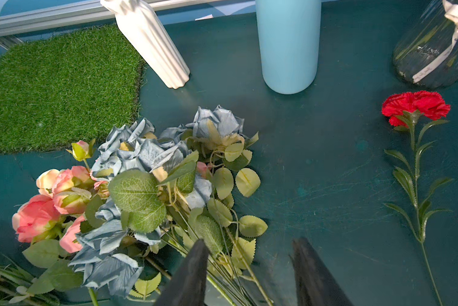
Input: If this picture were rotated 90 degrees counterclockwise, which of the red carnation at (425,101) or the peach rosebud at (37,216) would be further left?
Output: The red carnation
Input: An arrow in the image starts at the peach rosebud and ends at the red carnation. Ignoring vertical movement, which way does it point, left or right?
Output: Right
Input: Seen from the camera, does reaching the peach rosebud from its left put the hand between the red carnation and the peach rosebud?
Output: No
